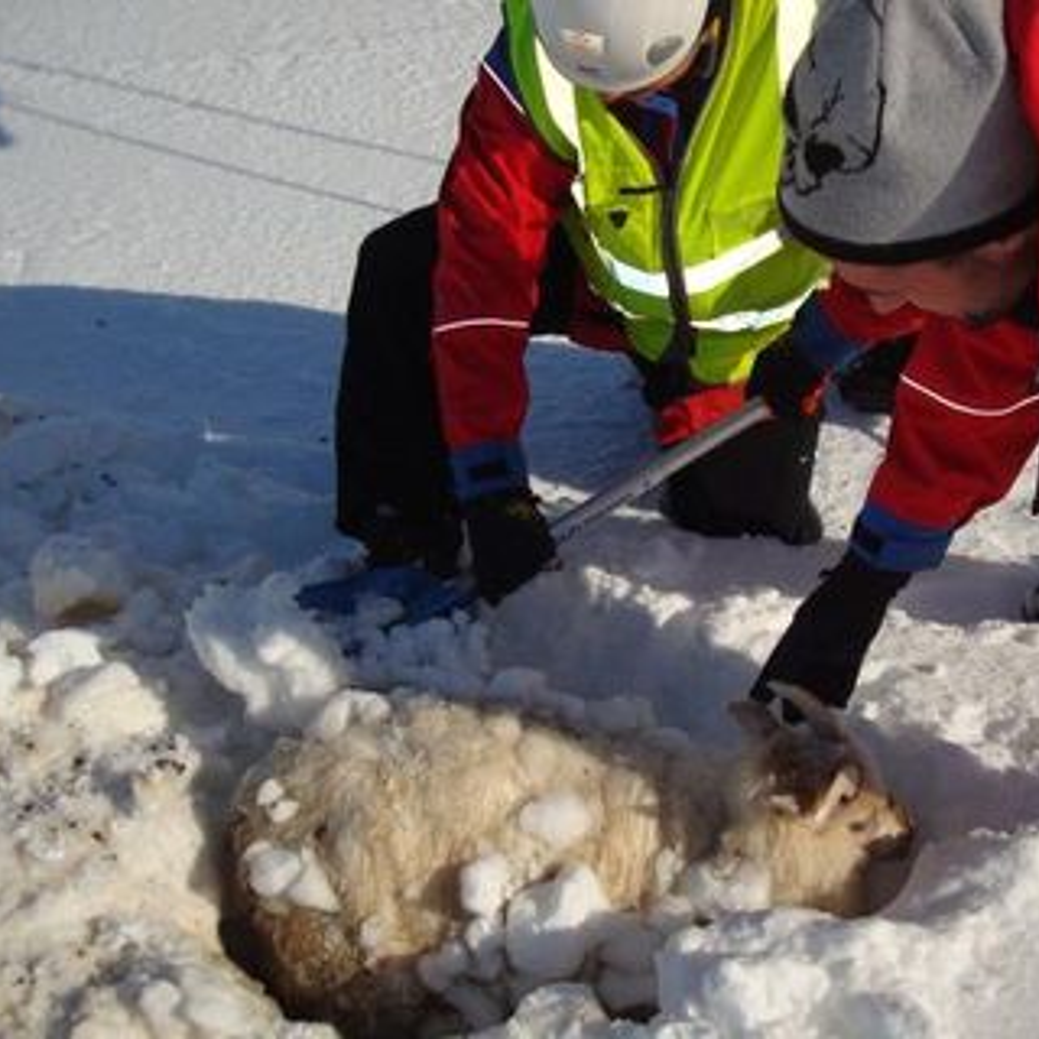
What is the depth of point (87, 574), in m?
2.541
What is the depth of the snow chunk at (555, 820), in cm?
206.4
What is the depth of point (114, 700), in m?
2.291
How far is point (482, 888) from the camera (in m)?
2.014
